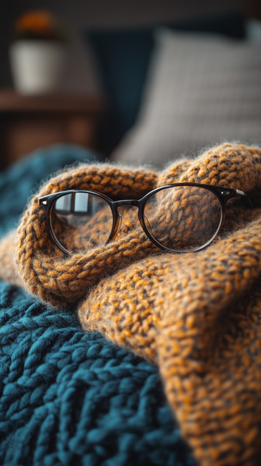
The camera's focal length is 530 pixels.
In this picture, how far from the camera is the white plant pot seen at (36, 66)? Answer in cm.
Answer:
106.3
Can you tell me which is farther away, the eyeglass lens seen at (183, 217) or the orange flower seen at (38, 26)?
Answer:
orange flower
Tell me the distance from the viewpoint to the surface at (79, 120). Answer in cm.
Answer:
105.9
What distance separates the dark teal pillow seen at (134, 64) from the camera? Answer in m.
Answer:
0.988
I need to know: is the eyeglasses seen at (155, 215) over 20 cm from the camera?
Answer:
yes
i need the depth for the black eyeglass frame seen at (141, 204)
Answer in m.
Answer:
0.392
